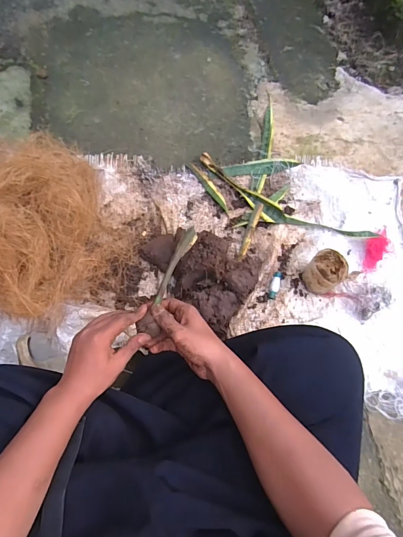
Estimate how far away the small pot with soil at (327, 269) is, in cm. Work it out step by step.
Opposite edges: (307, 290), (342, 255)
True span ≈ 10.0 cm
Apparent span = √((342 − 307)² + (290 − 255)²) = 49 px
Focal length ≈ 340 px
Depth = focal length × true span ÷ apparent span = 340 × 10.0 ÷ 49 = 69.4 cm
